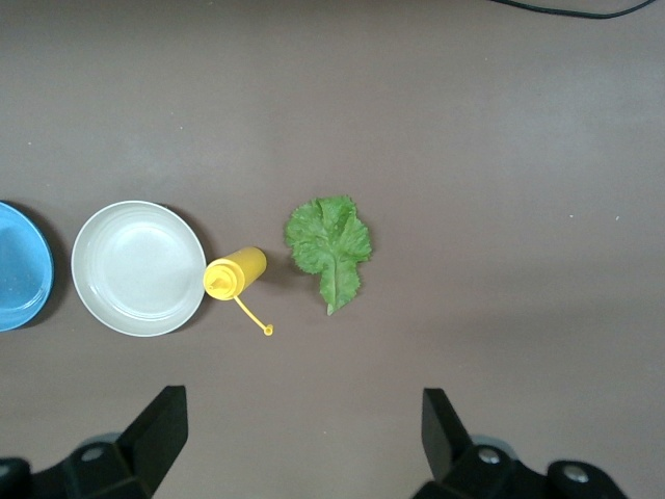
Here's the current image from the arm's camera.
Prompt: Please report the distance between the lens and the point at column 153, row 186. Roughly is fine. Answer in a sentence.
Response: The camera is separated from the point at column 153, row 186 by 0.58 metres.

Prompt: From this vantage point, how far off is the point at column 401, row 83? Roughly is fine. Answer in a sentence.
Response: By my estimate, the point at column 401, row 83 is 0.55 metres from the camera.

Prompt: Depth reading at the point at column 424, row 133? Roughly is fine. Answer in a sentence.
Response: From the lens, the point at column 424, row 133 is about 0.56 metres away.

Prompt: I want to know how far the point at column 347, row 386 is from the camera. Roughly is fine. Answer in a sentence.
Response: The distance from the camera to the point at column 347, row 386 is 0.62 metres.

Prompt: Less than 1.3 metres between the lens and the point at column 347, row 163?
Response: yes

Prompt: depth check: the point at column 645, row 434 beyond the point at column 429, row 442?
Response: yes

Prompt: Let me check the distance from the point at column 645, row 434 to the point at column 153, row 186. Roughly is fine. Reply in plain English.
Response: Straight-line distance, the point at column 645, row 434 to the point at column 153, row 186: 0.83 metres.

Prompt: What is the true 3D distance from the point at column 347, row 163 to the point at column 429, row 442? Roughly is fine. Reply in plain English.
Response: Straight-line distance, the point at column 347, row 163 to the point at column 429, row 442: 0.47 metres.

